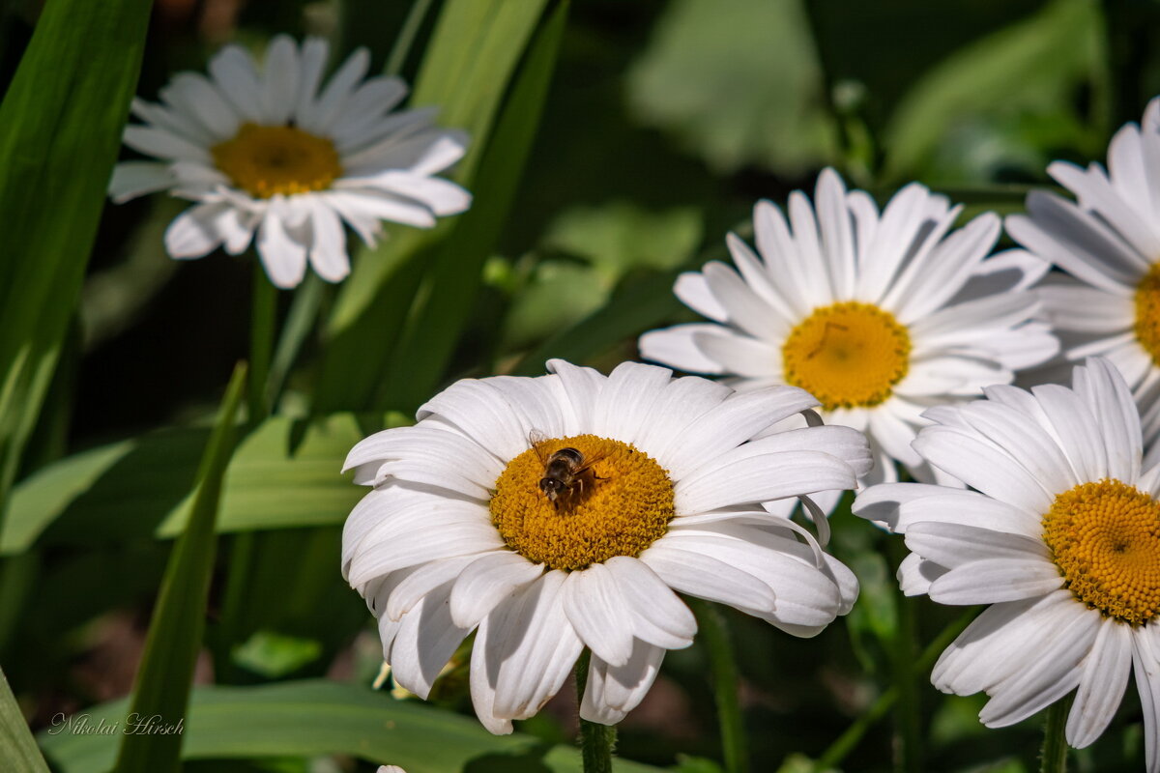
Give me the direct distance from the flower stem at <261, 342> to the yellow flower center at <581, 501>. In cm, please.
10.3 cm
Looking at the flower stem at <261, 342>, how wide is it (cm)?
0.5 cm
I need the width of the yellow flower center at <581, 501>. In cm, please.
2.7 cm
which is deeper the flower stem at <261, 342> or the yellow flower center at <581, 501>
the flower stem
